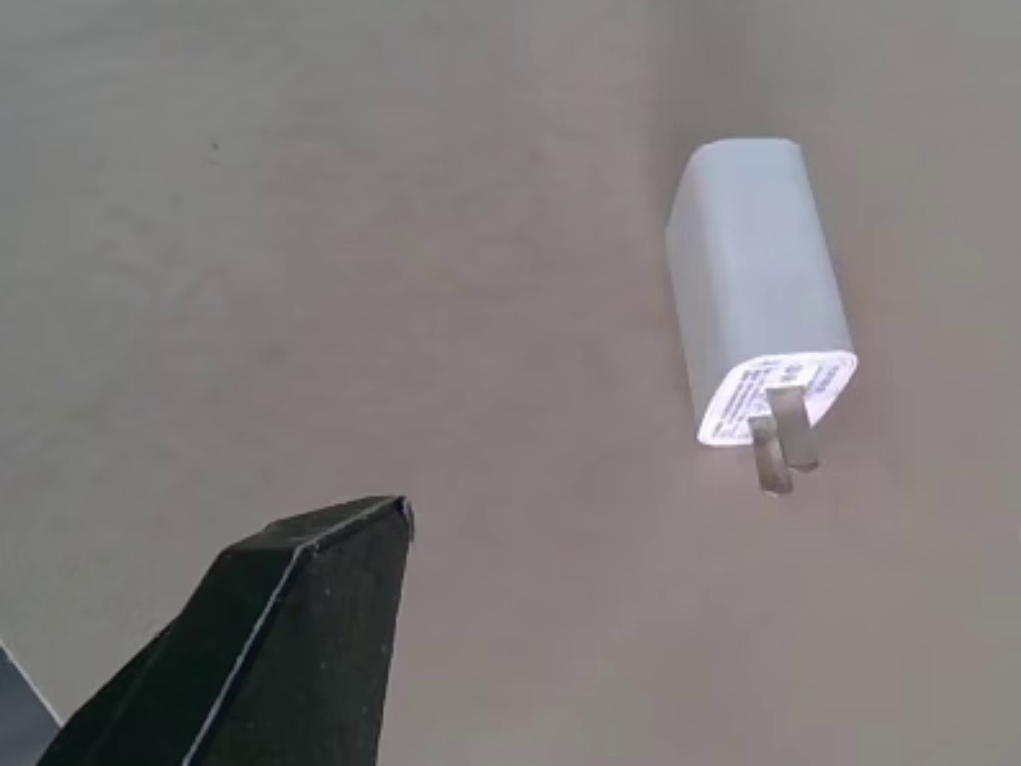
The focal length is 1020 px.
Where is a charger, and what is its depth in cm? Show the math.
Location: (757, 322)
Opposite edges: (733, 140), (791, 485)
Size in pixels = √((791 − 733)² + (485 − 140)²) = 350 px
True size ≈ 6.9 cm
Distance = focal length × true size / size in pixels = 1020 × 6.9 / 350 = 20.1 cm
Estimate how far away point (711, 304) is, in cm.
19.0
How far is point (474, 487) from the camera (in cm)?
19.7
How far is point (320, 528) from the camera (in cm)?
8.5
